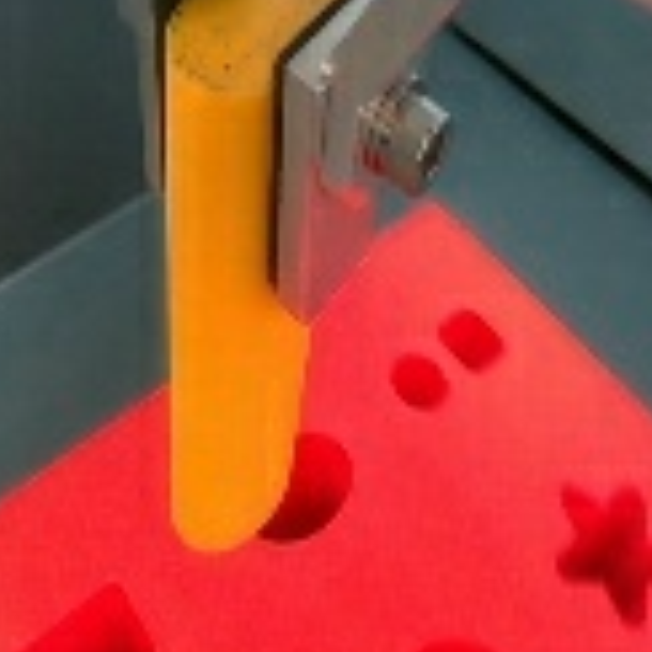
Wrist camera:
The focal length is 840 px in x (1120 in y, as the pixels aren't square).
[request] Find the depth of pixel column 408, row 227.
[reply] 12.7 inches
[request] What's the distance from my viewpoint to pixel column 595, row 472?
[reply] 10.6 inches
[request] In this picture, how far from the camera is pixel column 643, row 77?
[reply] 16.9 inches
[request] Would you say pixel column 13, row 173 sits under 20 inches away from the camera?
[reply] yes
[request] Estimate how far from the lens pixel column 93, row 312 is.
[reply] 13.6 inches
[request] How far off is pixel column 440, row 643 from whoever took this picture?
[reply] 9.2 inches
